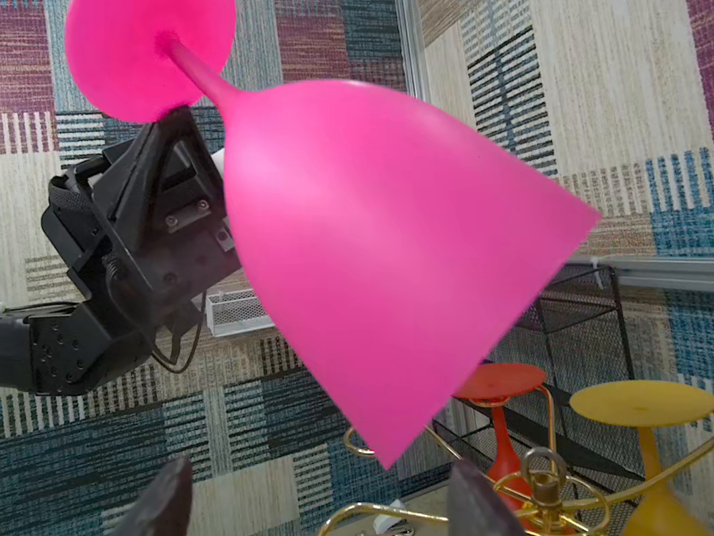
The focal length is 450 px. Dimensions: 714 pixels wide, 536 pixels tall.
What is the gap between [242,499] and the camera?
2.728 feet

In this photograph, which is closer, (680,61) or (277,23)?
(680,61)

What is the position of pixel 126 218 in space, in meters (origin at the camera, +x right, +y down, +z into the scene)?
(-0.125, -0.025, 0.234)

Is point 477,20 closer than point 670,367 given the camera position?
No

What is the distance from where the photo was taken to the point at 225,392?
0.814m

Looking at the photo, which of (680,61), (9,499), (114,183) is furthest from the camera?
(9,499)

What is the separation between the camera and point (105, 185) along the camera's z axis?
241 millimetres

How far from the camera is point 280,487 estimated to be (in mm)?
861

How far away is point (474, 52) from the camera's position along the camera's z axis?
795mm

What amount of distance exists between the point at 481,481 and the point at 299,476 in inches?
33.84

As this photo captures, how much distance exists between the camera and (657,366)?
0.638 meters

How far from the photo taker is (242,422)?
0.828 metres

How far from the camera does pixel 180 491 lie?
0.284 feet

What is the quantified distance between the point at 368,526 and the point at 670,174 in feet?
2.200

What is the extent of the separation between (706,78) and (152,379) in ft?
2.784

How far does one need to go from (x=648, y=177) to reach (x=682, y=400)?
0.375m

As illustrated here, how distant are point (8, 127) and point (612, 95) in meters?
0.876

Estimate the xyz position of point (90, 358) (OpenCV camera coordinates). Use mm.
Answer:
(-190, 59, 313)

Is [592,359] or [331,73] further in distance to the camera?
[331,73]

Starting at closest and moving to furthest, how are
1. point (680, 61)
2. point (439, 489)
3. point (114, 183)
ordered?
point (114, 183), point (680, 61), point (439, 489)

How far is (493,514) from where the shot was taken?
0.268 ft

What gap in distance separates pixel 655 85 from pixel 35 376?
684 millimetres

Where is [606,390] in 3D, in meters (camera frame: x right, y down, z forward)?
(0.167, 0.076, 0.333)
